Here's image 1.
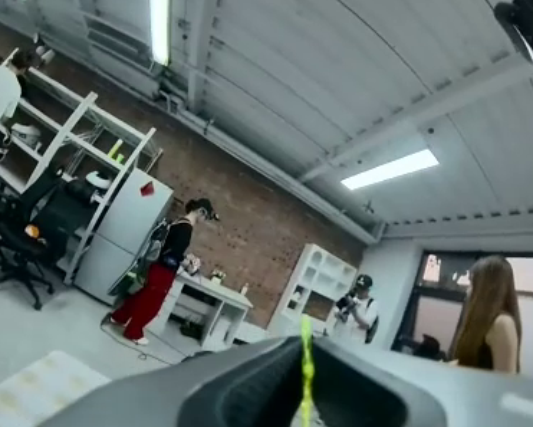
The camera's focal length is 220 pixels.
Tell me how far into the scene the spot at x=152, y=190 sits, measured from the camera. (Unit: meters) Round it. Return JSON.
{"answer_m": 2.3}
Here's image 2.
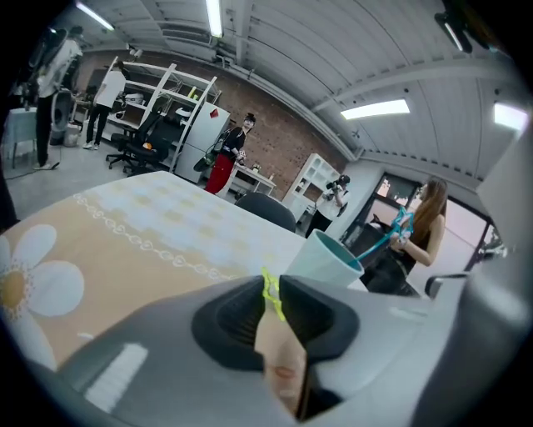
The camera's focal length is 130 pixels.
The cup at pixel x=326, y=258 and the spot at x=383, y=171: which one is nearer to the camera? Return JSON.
{"answer": "cup at pixel x=326, y=258"}
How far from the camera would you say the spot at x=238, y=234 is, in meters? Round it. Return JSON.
{"answer_m": 0.3}
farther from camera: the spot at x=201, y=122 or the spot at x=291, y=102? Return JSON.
{"answer": "spot at x=291, y=102"}
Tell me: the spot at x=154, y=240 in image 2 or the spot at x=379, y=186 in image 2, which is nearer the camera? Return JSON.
{"answer": "spot at x=154, y=240 in image 2"}
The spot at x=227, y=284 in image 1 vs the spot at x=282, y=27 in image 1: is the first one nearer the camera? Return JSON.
{"answer": false}
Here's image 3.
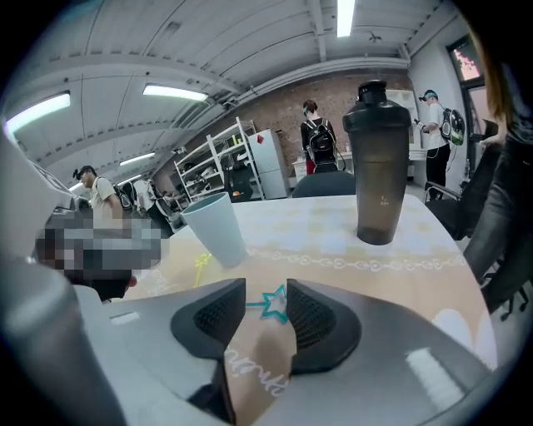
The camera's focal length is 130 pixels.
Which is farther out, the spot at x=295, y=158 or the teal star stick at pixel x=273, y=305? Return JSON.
{"answer": "spot at x=295, y=158"}
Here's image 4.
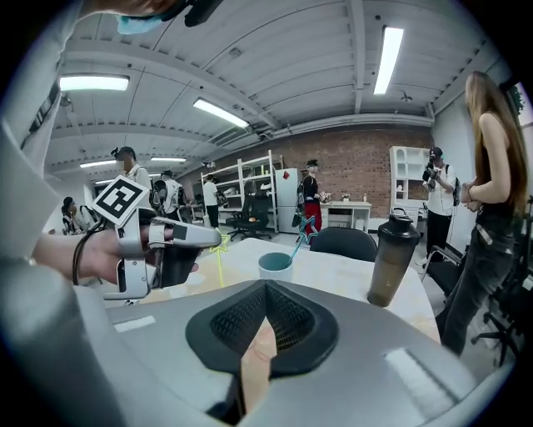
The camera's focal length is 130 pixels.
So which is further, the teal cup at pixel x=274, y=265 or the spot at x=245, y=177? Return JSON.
{"answer": "spot at x=245, y=177"}
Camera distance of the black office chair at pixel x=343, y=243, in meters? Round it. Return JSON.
{"answer_m": 0.7}
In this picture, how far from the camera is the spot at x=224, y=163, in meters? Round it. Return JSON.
{"answer_m": 4.4}
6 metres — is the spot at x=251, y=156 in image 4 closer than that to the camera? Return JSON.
{"answer": true}
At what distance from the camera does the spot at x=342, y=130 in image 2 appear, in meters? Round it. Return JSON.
{"answer_m": 2.6}
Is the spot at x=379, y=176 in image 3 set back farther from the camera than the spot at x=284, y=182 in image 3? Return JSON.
{"answer": false}
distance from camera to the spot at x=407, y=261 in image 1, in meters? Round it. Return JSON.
{"answer_m": 2.8}
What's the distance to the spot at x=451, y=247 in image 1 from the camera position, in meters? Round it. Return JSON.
{"answer_m": 2.4}
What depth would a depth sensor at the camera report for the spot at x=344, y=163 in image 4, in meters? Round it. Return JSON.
{"answer_m": 2.5}
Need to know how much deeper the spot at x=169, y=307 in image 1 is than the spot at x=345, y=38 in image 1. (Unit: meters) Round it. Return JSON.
{"answer_m": 1.0}
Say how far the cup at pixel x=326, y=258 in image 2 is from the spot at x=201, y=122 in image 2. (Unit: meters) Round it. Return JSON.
{"answer_m": 2.7}
